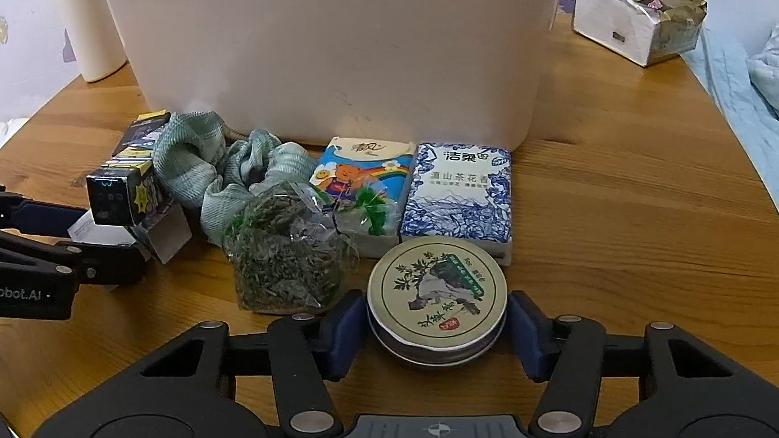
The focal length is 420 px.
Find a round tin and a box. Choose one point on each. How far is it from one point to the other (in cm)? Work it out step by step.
Round tin: pixel (437, 295), depth ≈ 13.0 cm
Box: pixel (459, 191), depth ≈ 19.0 cm
Offset in the image plane ≈ 3.6 cm
Depth offset = 19.0 - 13.0 = 6.0 cm
Distance = √(offset in the image plane² + depth offset²) = √(3.6² + 6.0²) = 7.0 cm
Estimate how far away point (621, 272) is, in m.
0.184
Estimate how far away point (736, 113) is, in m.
0.422
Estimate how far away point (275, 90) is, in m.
0.211
